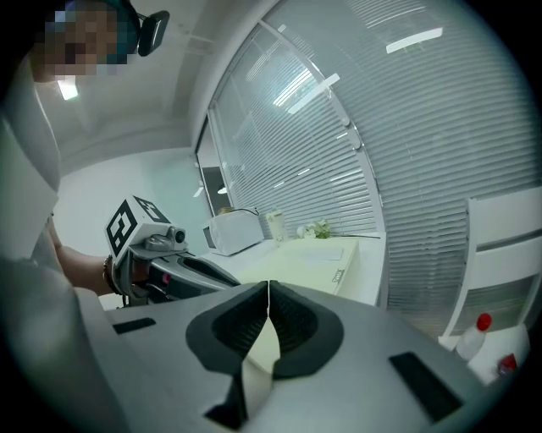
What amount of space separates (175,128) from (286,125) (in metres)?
2.406

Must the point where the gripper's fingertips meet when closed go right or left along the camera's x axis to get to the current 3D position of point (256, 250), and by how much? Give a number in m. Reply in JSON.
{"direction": "left", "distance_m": 0.080}

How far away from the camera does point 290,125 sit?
57.1 cm

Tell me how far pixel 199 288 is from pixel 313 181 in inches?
23.33

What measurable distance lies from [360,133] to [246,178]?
0.789 m

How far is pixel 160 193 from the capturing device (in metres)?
1.489

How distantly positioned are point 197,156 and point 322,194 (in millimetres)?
2193

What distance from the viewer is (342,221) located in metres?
0.521

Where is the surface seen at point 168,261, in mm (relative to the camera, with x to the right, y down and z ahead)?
(-115, 50, 115)

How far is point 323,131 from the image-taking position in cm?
46.9

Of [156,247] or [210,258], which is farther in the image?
[210,258]

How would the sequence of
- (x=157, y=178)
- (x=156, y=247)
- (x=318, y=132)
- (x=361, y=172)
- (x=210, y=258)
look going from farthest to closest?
(x=157, y=178) → (x=210, y=258) → (x=318, y=132) → (x=361, y=172) → (x=156, y=247)

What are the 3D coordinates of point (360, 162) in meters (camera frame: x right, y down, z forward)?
(0.326, -0.199, 0.393)

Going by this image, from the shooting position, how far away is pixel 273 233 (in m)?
0.645

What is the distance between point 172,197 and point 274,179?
5.521 feet

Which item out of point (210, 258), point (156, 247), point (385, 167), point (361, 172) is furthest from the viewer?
point (210, 258)

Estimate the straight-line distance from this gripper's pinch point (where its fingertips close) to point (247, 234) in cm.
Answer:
72.1

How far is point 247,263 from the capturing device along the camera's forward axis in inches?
22.18

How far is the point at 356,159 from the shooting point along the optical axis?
0.412 metres

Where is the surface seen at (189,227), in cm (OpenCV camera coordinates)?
(-118.9, 15.0, 166.3)

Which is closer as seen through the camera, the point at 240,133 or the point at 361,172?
the point at 361,172

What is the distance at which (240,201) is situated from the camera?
111.7 centimetres

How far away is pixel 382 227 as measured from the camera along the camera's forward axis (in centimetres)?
38.3

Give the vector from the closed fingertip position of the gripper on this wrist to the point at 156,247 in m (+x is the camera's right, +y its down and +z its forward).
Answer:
(-0.127, -0.017, 0.010)

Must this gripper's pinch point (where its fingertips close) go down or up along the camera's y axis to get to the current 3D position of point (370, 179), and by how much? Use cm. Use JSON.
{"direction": "up", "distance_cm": 18.7}

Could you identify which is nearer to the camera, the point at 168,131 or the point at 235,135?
the point at 235,135

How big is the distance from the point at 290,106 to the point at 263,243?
81.2cm
